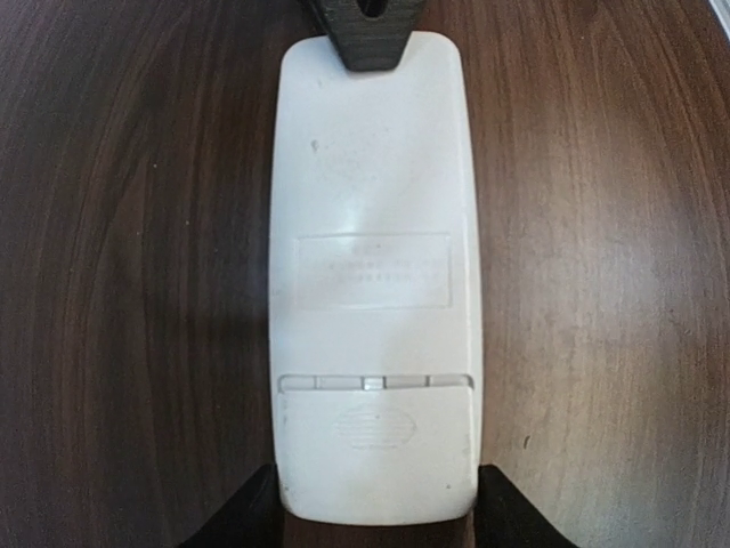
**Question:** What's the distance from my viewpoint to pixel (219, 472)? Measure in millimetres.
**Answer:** About 107 mm from the camera.

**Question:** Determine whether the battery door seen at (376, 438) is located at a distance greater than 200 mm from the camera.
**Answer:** No

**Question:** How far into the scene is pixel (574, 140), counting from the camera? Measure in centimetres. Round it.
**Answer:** The depth is 11 cm.

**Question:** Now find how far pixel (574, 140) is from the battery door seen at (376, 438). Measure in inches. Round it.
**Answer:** ~4 in

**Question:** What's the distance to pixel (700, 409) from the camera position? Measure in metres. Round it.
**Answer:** Looks like 0.10 m.

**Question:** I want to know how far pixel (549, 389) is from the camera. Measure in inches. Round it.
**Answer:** About 4 in from the camera.

